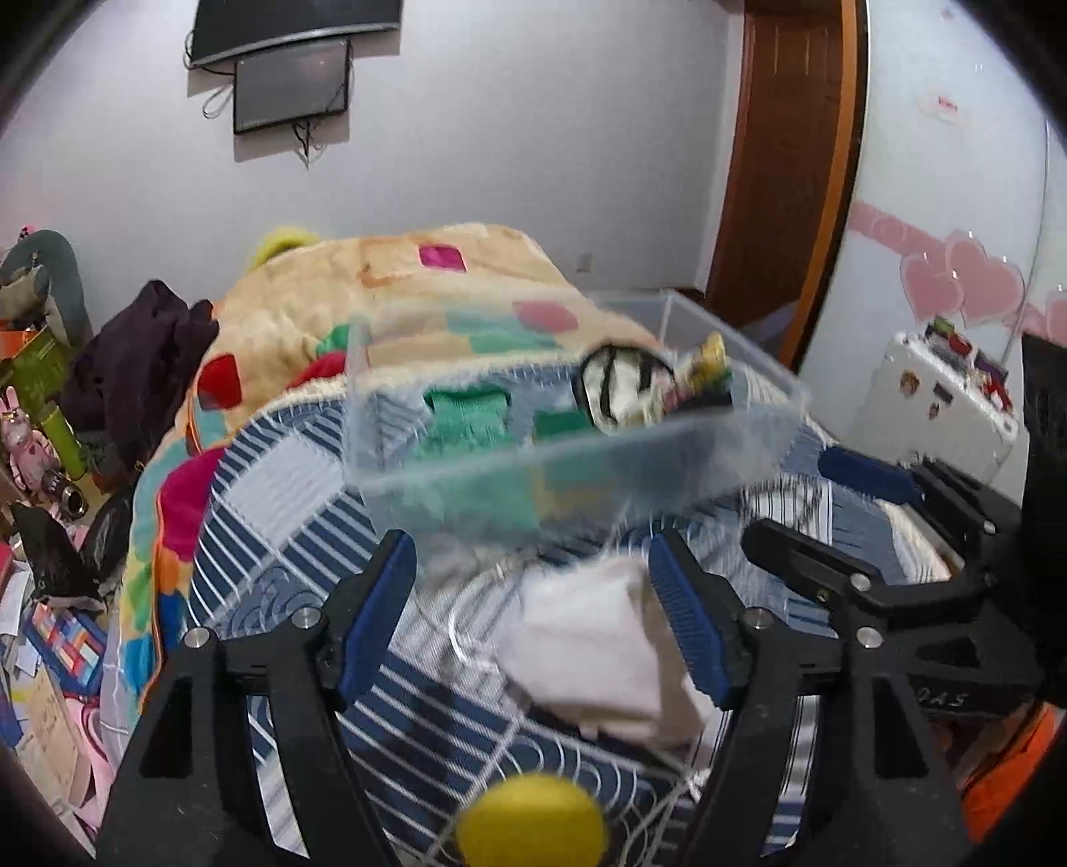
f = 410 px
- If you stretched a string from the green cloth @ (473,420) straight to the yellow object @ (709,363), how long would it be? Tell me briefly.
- Best guess: 13.7 cm.
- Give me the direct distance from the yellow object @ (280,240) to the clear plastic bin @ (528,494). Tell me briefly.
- Around 144.3 cm, point to point.
